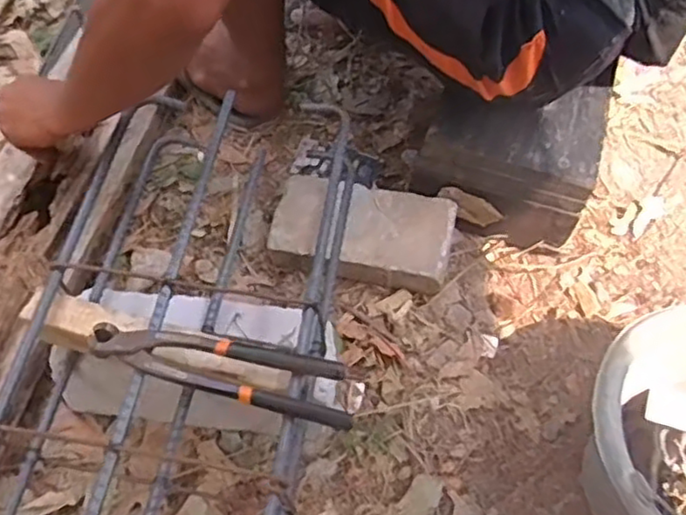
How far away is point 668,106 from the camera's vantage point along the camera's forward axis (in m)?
0.961

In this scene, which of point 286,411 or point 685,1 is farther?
point 685,1

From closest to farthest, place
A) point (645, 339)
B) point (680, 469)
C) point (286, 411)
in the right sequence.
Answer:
point (286, 411) → point (680, 469) → point (645, 339)

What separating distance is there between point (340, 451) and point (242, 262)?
0.814 feet

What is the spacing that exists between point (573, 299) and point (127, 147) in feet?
1.838

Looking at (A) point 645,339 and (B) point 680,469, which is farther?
(A) point 645,339

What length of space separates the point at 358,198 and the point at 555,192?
21.9cm

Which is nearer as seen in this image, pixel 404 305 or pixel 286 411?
pixel 286 411

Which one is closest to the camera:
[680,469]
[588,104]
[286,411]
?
[286,411]

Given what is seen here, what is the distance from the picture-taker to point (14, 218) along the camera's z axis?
0.750m

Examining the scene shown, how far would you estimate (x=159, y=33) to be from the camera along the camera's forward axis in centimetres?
49.5

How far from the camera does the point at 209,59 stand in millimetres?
858

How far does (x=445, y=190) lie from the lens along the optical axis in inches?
30.42

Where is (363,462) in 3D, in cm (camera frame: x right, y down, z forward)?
(2.1, 20.8, 69.0)

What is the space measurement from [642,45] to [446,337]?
367mm

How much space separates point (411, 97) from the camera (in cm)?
90.7

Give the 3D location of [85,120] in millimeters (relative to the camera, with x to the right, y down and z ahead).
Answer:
(-243, -130, 641)

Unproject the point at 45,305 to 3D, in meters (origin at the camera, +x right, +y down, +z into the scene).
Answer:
(-0.255, 0.042, 0.583)

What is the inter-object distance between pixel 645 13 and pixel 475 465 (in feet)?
1.555

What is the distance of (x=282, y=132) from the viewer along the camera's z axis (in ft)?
2.953

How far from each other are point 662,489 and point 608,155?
1.510 ft

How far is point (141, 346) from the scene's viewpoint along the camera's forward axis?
53.3 centimetres

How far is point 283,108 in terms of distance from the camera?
907 mm
